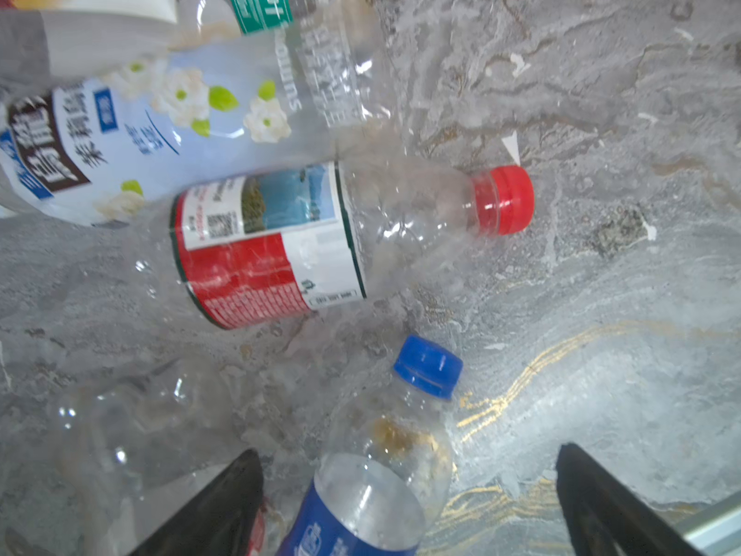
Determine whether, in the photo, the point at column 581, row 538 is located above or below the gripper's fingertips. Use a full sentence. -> The point at column 581, row 538 appears below the gripper's fingertips in the photo.
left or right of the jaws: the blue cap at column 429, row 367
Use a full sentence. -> The side of the gripper that the blue cap at column 429, row 367 is on is the right.
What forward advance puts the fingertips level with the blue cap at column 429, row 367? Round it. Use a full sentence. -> Along the tool axis, the blue cap at column 429, row 367 sits beyond the tool tip by 5 centimetres.
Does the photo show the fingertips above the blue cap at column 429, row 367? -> No.
